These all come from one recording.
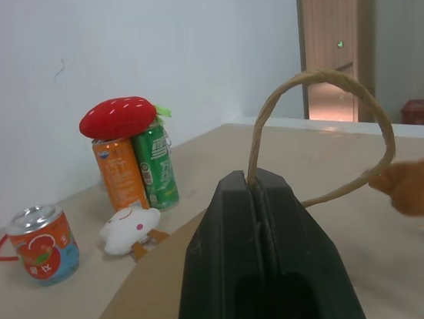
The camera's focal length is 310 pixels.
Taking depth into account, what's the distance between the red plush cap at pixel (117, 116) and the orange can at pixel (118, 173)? 8.7 cm.
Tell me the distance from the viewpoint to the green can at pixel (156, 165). 50.0 cm.
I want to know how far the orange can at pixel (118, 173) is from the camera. 47.0 cm.
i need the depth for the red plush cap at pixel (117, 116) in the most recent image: 44.9 cm.
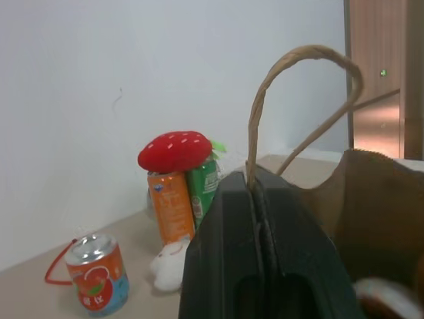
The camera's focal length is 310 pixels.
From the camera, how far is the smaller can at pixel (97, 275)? 38.3 cm.
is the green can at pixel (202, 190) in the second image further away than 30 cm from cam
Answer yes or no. Yes.
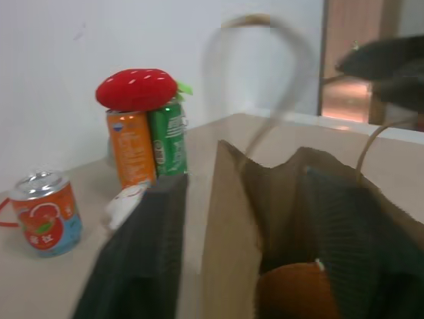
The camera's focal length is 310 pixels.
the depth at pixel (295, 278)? 19.5 cm.
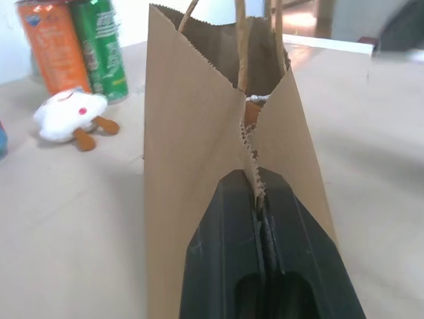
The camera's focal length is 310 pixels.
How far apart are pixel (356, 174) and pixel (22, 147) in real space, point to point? 37.6 cm.
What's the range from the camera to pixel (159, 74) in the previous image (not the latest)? 44.0 cm.
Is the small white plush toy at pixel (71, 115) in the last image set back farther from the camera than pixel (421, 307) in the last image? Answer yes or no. Yes.
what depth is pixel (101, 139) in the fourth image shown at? 37.4 cm.
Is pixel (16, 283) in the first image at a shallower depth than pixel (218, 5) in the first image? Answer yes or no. Yes.
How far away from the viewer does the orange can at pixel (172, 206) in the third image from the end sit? 47.3 cm.
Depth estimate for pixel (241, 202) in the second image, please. 7.3 cm.
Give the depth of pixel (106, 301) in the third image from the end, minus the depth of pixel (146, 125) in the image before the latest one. -7.4 cm.
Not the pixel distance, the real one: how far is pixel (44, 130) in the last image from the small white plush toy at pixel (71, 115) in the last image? 3.4 cm.
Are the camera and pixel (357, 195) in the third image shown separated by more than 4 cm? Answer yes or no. Yes.
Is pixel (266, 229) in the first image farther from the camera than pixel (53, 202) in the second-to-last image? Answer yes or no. No.
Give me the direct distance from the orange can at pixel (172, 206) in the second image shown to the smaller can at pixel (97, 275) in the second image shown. 14.4 cm.
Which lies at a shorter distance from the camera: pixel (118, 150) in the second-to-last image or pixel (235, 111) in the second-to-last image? Pixel (118, 150) in the second-to-last image.
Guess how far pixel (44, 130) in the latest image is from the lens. 35.5 cm.
